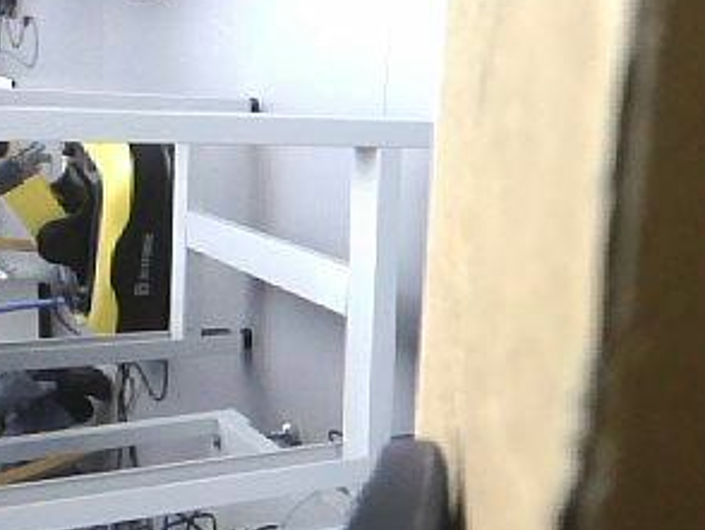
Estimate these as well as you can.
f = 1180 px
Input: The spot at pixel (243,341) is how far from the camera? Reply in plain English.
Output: Depth: 2.77 m.
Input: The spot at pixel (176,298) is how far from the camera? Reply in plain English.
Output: Depth: 3.00 m.
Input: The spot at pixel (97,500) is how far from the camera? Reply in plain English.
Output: Depth: 1.88 m.
